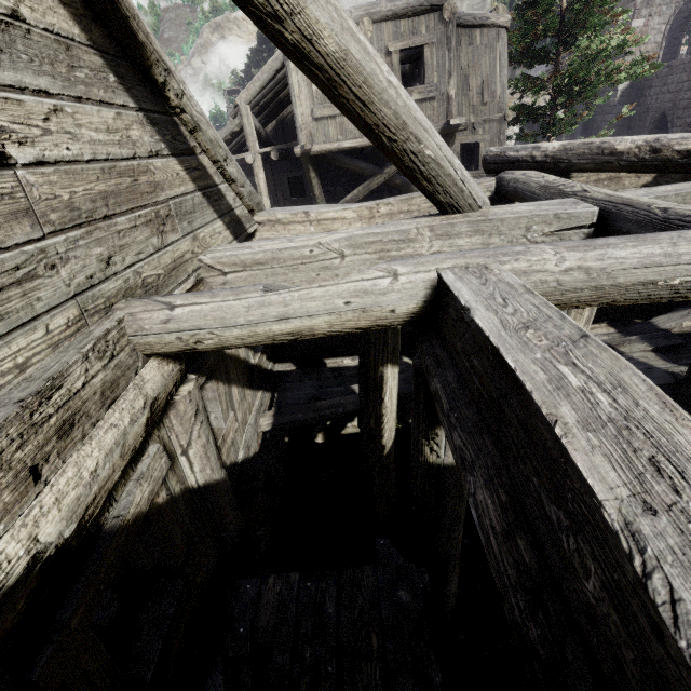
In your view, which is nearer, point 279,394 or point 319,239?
point 319,239

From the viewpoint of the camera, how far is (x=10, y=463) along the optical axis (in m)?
1.47

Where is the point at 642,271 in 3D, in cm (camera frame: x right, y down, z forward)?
(182, -45, 212)

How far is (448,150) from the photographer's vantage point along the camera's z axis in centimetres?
322

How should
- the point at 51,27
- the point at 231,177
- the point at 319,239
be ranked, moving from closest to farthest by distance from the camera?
the point at 51,27
the point at 319,239
the point at 231,177

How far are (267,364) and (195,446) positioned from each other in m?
3.76

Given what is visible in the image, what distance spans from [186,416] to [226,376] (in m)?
1.68

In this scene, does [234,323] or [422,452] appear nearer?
[234,323]

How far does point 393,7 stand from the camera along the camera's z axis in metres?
9.29

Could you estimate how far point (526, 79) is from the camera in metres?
13.5

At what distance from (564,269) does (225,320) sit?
85.7 inches

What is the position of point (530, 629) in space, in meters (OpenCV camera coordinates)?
(0.58, 0.90, 1.09)

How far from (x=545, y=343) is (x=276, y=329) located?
157 centimetres

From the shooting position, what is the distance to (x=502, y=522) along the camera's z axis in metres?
1.34

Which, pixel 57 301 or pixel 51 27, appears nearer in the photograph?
pixel 57 301

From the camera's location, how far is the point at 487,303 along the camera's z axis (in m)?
1.78

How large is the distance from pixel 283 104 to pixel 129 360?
58.4ft

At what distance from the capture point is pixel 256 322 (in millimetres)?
2277

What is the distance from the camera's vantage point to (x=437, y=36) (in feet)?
31.4

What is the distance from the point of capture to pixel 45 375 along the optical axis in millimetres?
1719

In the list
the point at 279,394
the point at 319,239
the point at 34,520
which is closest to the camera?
the point at 34,520

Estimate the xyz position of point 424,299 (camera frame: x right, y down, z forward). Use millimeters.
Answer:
(513, -297, 2234)

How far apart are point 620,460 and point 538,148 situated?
6.13 m
